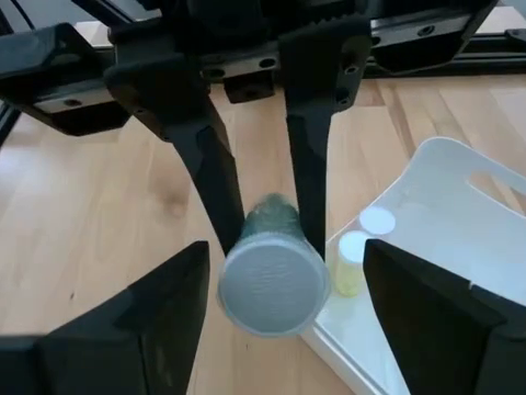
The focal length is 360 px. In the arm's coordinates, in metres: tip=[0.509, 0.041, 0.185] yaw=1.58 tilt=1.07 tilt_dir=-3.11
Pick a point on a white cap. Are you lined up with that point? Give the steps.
White cap: at (272, 282)
Going straight down, the gripper lands at: (295, 258)
Error right in the image ~ -0.007 m
Error up in the image ~ -0.015 m
Image right, in the arm's axes = (cos(yaw), sin(yaw)) = (cos(1.58), sin(1.58)) = (-0.009, 1.000)
Image up, in the arm's axes = (-sin(yaw), cos(yaw)) = (-1.000, -0.009)
Move = error right * image right + error up * image up = -0.007 * (-0.009, 1.000) + (-0.015) * (-1.000, -0.009) = (0.015, -0.007) m
New position = tip + move = (0.509, 0.041) + (0.015, -0.007) = (0.524, 0.034) m
Distance to move = sqrt(0.015**2 + (-0.007)**2) = 0.017 m
Lined up (within 0.02 m)? 0.017 < 0.02, so yes
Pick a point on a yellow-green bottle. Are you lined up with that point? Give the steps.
Yellow-green bottle: at (350, 269)
Going straight down, the gripper lands at: (295, 258)
Error right in the image ~ 0.049 m
Error up in the image ~ 0.075 m (measured in the arm's xy plane; from this camera angle, the point appears below the landing spot)
Image right, in the arm's axes = (cos(yaw), sin(yaw)) = (cos(1.58), sin(1.58)) = (-0.009, 1.000)
Image up, in the arm's axes = (-sin(yaw), cos(yaw)) = (-1.000, -0.009)
Move = error right * image right + error up * image up = 0.049 * (-0.009, 1.000) + 0.075 * (-1.000, -0.009) = (-0.075, 0.048) m
New position = tip + move = (0.509, 0.041) + (-0.075, 0.048) = (0.434, 0.089) m
Distance to move = sqrt((-0.075)**2 + 0.048**2) = 0.089 m
Lined up (within 0.02 m)? 0.089 >= 0.02, so no
